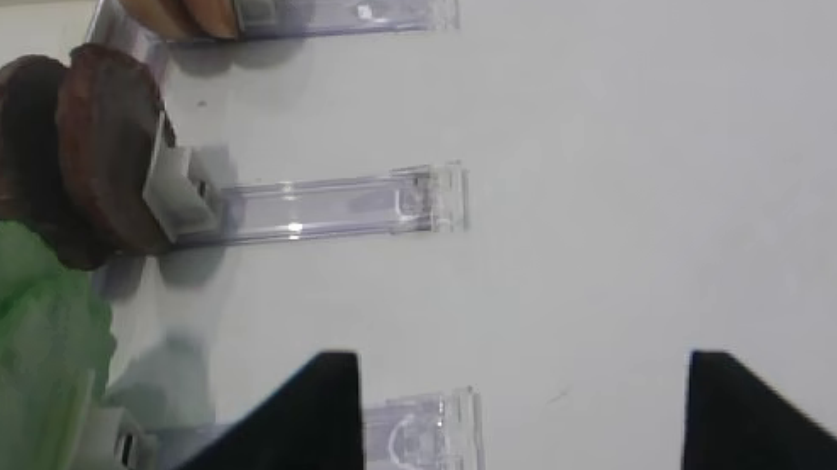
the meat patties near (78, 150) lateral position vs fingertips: left 16.9 centimetres
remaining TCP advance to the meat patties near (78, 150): 20.6 centimetres
